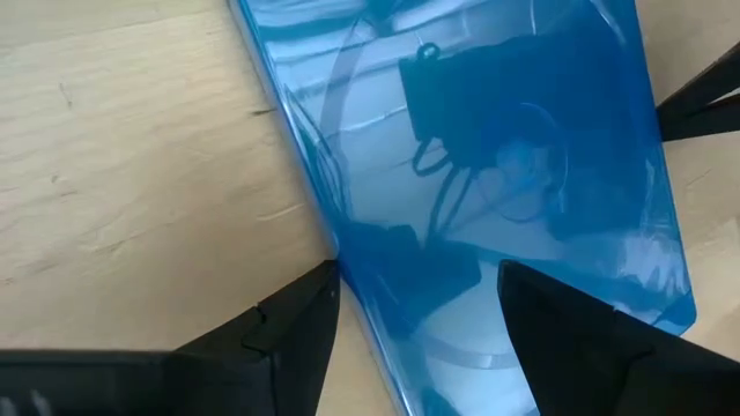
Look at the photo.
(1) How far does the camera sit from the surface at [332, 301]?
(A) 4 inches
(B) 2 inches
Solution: A
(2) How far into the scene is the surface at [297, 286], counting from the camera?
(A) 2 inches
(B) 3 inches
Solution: B
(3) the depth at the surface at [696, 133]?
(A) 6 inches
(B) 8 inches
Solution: A
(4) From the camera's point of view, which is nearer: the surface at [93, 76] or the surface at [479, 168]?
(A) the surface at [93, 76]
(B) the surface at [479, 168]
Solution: A
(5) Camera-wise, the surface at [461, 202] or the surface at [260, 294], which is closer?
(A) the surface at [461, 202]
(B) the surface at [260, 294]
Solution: B
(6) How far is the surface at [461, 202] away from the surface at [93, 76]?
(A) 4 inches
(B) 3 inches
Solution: A
